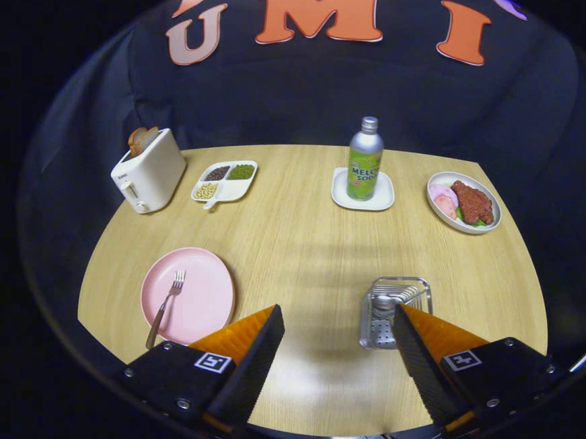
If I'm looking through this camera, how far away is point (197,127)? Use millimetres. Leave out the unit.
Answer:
771
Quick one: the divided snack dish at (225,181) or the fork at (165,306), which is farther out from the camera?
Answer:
divided snack dish
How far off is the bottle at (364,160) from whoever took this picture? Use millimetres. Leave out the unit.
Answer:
354
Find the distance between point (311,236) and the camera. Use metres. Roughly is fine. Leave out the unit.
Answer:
0.41
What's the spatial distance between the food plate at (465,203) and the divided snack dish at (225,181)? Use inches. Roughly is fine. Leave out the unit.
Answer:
22
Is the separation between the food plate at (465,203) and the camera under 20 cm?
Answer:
No
